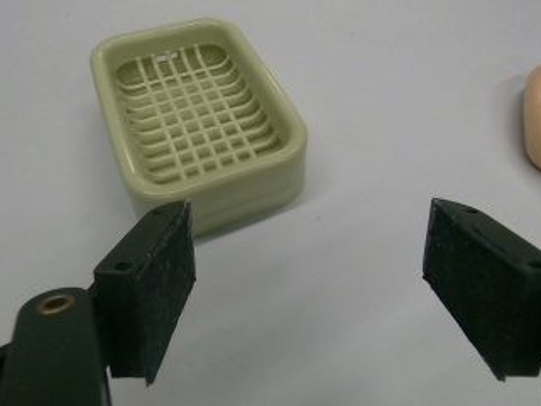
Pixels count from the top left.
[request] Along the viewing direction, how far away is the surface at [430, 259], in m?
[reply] approximately 0.097 m
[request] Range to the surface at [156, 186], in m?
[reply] approximately 0.147 m
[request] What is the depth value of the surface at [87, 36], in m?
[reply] approximately 0.261 m
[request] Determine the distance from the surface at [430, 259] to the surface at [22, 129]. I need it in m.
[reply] approximately 0.222 m
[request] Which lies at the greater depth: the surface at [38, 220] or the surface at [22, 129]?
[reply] the surface at [22, 129]
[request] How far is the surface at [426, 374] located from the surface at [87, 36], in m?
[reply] approximately 0.292 m
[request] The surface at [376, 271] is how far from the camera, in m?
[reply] approximately 0.163 m
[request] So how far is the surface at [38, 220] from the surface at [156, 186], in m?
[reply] approximately 0.072 m
